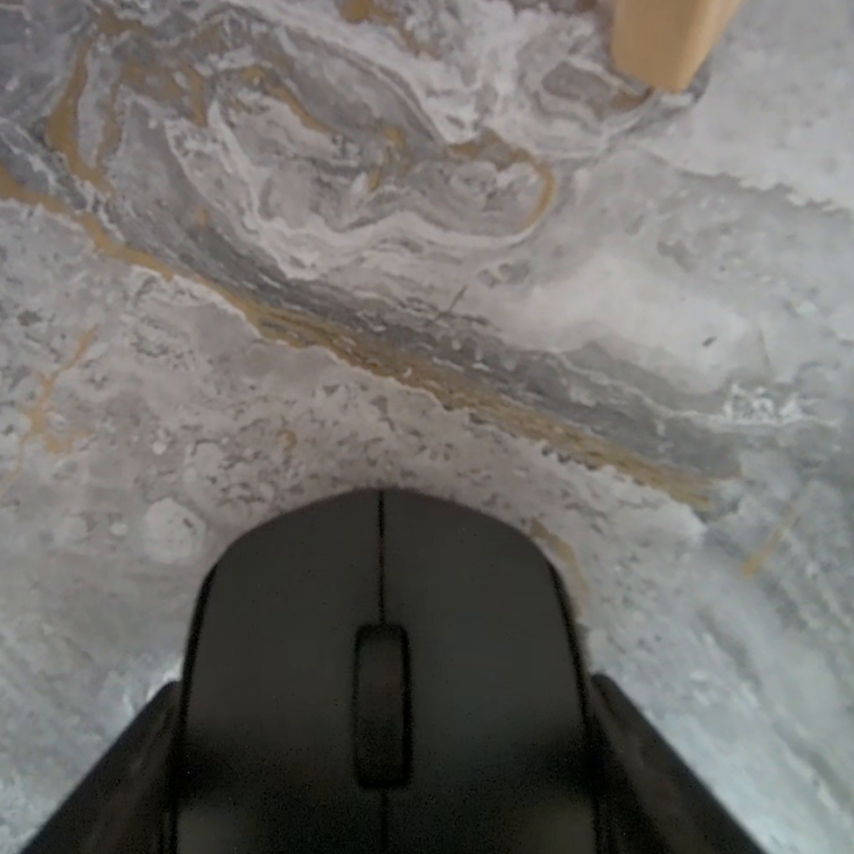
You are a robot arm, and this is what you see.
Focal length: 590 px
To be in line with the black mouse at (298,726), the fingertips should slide 1.1 centimetres left.
